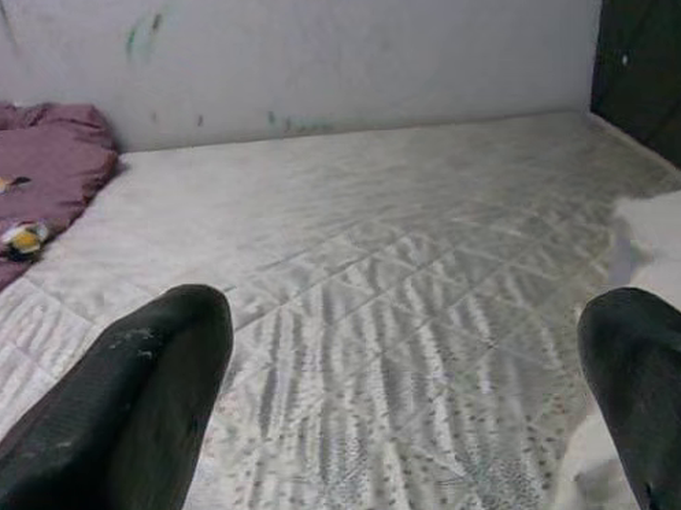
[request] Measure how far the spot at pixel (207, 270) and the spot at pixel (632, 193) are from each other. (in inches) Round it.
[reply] It's about 30 in.
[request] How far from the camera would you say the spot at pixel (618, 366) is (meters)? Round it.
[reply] I'd say 0.08 m.
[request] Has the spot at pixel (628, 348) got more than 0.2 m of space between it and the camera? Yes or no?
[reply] no
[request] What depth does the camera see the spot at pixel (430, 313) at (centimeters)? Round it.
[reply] 74 cm or so.
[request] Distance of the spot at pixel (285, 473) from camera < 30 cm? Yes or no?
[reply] no
